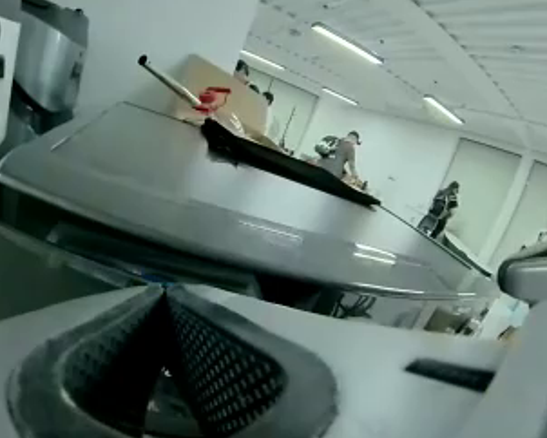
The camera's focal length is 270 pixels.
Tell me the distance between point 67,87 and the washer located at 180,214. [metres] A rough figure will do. 1.01 m.
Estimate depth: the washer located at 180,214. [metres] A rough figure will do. 0.16 m.
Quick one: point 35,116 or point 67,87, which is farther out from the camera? Point 67,87.
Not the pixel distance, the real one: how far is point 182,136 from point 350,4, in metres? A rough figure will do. 3.28 m.
